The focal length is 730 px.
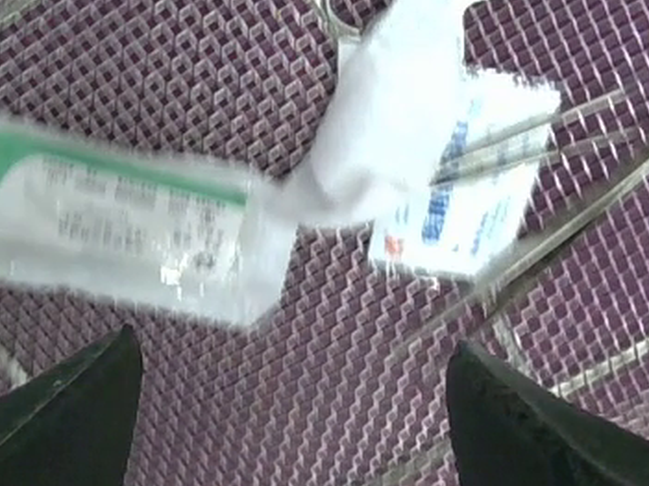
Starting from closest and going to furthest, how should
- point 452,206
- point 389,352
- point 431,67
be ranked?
point 431,67, point 452,206, point 389,352

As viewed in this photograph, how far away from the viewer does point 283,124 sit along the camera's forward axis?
0.750ft

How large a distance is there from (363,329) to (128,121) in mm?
106

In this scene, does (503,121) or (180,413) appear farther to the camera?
(180,413)

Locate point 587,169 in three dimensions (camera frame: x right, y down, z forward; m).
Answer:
(0.085, -0.024, 0.239)

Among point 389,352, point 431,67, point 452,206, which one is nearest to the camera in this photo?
point 431,67

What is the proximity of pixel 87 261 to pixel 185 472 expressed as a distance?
0.309ft

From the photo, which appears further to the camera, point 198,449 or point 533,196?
point 198,449

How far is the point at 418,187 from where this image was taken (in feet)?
0.761

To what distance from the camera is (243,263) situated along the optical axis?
0.778 ft

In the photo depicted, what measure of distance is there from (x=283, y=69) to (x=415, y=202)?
59mm

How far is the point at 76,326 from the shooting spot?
0.250 m

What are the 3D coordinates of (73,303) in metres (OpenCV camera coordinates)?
(-0.087, 0.021, 0.248)

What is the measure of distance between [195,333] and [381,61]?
112 mm

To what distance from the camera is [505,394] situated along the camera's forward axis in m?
0.107

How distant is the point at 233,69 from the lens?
8.75 inches

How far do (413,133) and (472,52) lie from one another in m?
0.031

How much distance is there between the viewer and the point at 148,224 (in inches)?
9.03

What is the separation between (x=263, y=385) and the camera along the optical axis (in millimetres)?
261

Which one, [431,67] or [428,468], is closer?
[431,67]

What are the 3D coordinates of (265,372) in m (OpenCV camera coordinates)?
(-0.021, 0.047, 0.260)

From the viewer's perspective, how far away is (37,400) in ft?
0.329

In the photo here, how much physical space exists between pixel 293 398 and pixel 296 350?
0.065 ft
